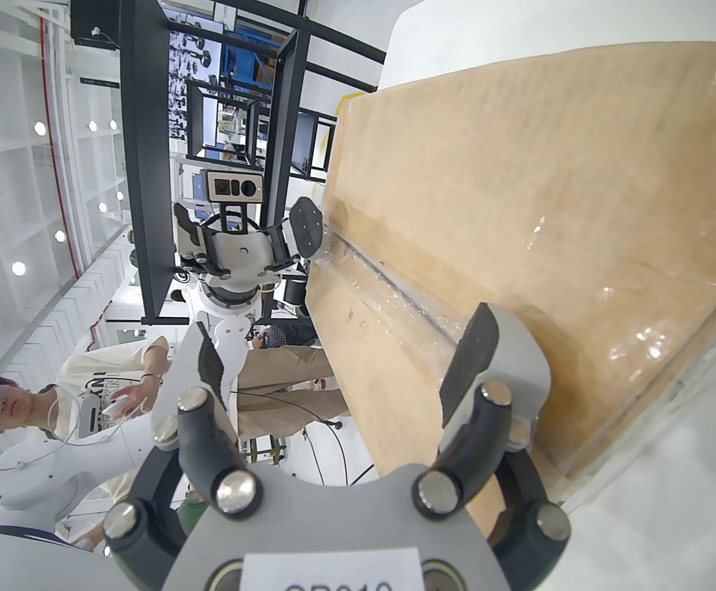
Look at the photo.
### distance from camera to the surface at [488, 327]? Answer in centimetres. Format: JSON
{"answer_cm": 8.6}

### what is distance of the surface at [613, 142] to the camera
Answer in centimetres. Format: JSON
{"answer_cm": 7.2}

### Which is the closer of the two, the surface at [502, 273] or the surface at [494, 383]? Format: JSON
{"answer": "surface at [494, 383]"}

